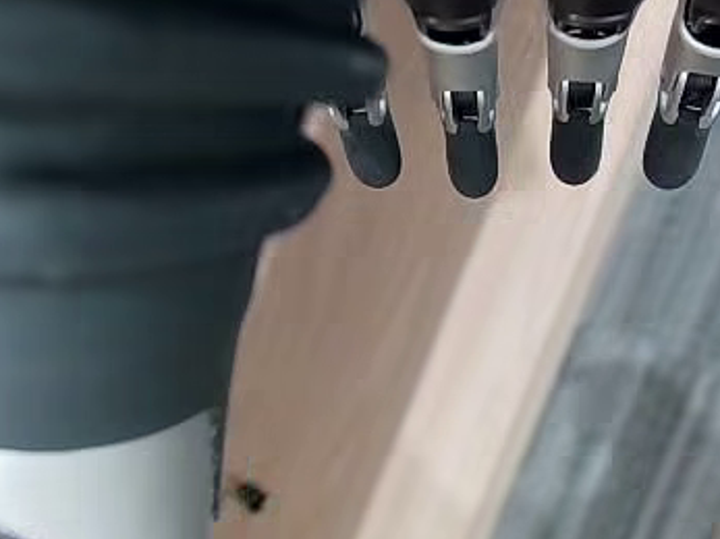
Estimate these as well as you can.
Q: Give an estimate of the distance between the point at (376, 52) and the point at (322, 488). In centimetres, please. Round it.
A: About 62 cm.
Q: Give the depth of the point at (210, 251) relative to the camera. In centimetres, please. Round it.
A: Somewhere near 6 cm.
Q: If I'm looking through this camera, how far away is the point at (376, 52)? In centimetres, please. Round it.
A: Its depth is about 7 cm.
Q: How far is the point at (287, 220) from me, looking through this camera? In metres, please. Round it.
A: About 0.06 m from the camera.
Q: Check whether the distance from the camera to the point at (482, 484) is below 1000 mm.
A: yes
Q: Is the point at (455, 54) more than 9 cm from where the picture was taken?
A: yes
